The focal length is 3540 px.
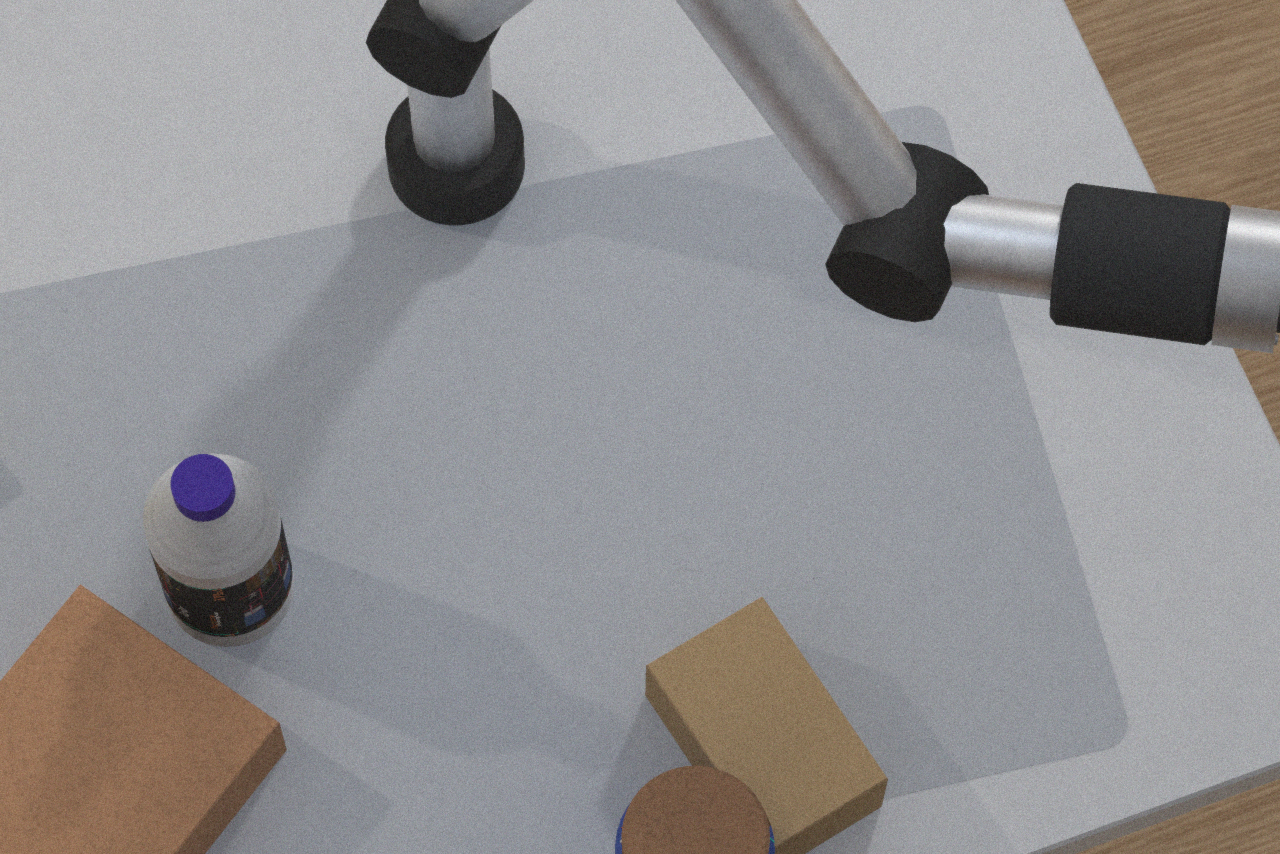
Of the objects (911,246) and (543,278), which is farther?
(543,278)

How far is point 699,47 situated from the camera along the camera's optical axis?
1955 mm

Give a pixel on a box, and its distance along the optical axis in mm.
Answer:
[767, 726], 1748 mm

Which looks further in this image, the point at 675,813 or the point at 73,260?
the point at 73,260

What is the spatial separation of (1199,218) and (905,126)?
0.375 metres

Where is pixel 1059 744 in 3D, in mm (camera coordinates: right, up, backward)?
(213, -161, -1795)

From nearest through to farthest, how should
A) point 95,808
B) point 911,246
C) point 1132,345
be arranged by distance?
point 911,246 < point 95,808 < point 1132,345

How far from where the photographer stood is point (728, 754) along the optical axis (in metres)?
1.742

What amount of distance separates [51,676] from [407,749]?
0.597 feet

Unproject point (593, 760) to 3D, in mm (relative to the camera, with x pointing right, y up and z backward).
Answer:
(-23, -168, -1789)

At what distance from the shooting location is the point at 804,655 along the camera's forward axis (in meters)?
1.813

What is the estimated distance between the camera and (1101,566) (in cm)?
183.4

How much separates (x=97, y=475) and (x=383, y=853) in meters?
0.256

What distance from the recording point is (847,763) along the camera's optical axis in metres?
1.741

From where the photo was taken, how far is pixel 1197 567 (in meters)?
1.834

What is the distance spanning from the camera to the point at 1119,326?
62.95 inches

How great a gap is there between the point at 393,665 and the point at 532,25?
0.381m

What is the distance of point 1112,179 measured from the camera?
192.4 cm
